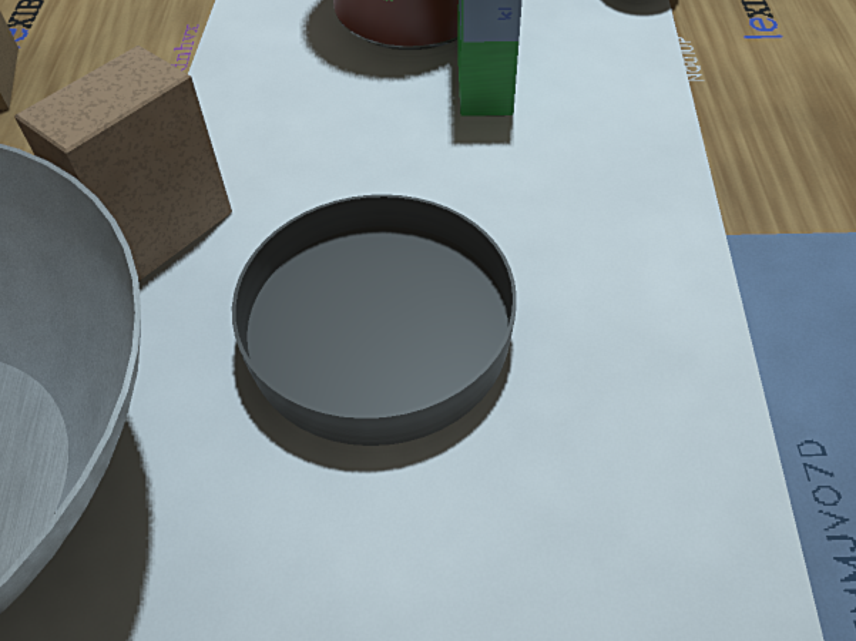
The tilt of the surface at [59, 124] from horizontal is 0°.
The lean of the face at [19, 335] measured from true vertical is 38°.
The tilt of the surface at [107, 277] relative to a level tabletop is 63°.
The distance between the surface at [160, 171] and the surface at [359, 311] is 0.080 m.
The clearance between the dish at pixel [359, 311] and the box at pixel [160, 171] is 0.034 m.
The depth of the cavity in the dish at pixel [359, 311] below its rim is 0.014 m.
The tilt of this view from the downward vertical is 37°.
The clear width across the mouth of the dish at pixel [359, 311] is 0.088 m.
